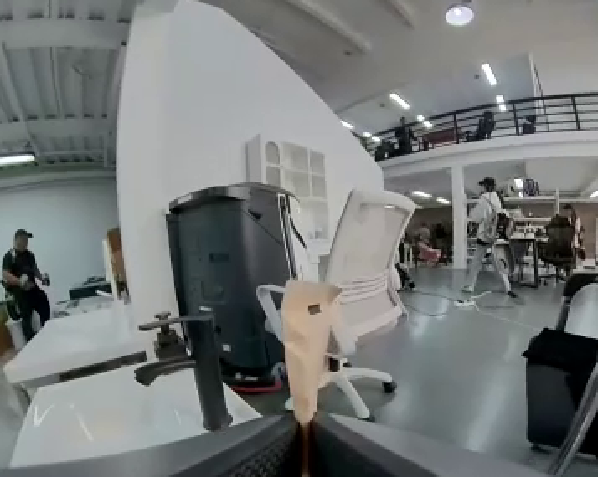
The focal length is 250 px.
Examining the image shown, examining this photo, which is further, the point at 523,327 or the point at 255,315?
the point at 523,327

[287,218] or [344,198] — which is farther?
[344,198]

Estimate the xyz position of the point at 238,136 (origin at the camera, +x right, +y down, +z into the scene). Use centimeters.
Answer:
(-61.4, -106.3, 260.1)

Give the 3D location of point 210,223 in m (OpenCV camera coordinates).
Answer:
(-0.421, -0.080, 1.198)

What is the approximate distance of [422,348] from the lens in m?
1.500

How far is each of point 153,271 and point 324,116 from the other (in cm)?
316.7

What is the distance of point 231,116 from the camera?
100.85 inches

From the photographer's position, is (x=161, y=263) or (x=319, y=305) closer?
(x=319, y=305)

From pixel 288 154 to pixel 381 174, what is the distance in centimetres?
235.1

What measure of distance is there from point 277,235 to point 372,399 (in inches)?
36.78

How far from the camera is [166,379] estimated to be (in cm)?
46.4

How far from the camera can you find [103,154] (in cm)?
341.2

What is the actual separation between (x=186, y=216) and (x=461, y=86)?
682.6cm

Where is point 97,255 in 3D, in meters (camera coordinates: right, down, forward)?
(-3.187, 0.129, 3.488)

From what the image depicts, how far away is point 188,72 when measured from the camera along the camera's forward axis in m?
2.233

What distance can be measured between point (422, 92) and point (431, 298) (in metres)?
5.519

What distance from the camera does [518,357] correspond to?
1.163 meters

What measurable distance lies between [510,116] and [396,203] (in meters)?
5.993

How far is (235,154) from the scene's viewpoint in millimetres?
2558

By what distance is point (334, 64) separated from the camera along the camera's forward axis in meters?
6.281

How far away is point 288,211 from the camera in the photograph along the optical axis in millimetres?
1413

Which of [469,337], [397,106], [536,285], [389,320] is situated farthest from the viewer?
[397,106]

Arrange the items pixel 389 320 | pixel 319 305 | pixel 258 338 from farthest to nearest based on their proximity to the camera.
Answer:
pixel 258 338 → pixel 389 320 → pixel 319 305
